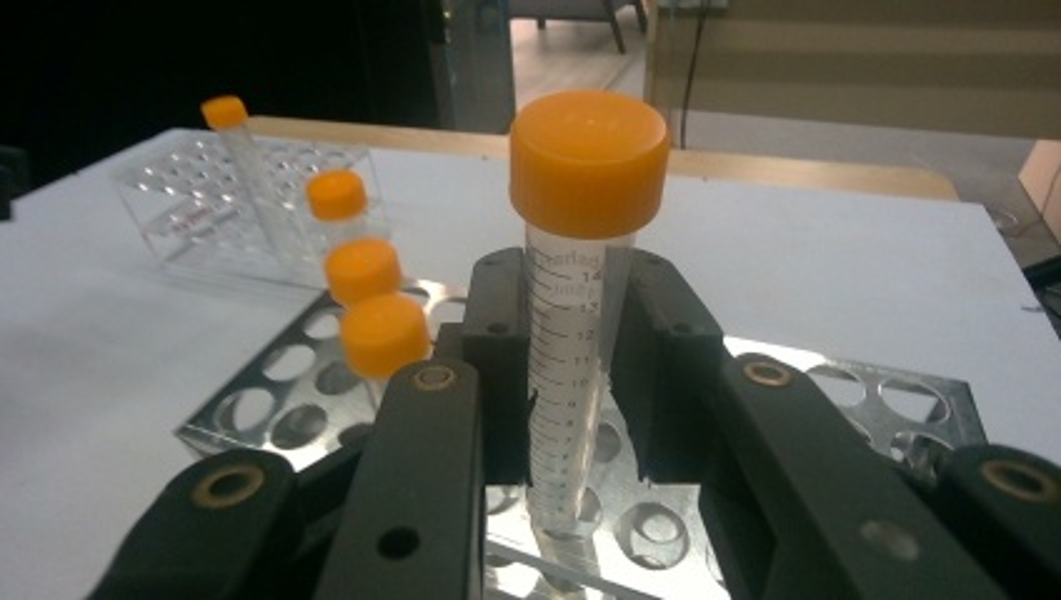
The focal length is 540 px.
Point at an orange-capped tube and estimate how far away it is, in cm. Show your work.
Position in the image: (364, 268)
Opposite edges: (329, 280), (395, 259)
Apparent size = sqrt((395 - 329)^2 + (280 - 259)^2) = 69 px
True size ≈ 1.9 cm
Depth = focal length * true size / apparent size = 540 * 1.9 / 69 = 14.9 cm
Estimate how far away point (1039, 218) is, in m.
1.584
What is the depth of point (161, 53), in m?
1.029
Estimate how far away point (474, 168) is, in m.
0.498
